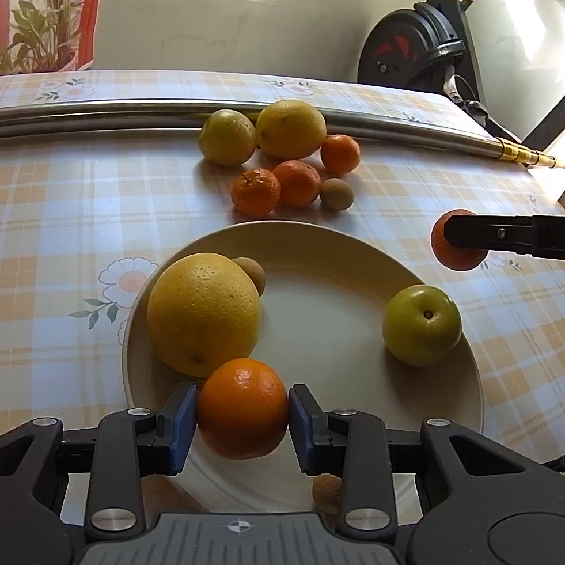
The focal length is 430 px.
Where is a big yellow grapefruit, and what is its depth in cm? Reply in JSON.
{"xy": [204, 312], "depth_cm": 17.8}
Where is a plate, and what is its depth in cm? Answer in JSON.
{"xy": [438, 394], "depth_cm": 22.6}
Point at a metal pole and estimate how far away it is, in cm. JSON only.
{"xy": [18, 118], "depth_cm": 30.8}
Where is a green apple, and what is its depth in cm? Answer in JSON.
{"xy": [421, 323], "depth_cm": 21.7}
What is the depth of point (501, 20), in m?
1.005
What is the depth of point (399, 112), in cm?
51.0
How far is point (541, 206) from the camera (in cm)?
43.7
